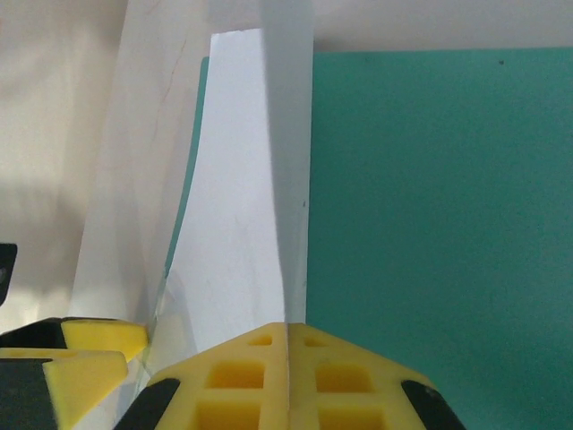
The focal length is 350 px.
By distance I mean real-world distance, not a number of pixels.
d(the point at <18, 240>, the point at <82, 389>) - 409 mm
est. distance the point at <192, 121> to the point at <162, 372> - 212 mm
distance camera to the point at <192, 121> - 250 mm
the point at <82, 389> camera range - 174 mm
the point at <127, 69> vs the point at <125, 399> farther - The point at <127, 69>
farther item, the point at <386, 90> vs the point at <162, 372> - The point at <386, 90>
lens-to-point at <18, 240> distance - 480 mm
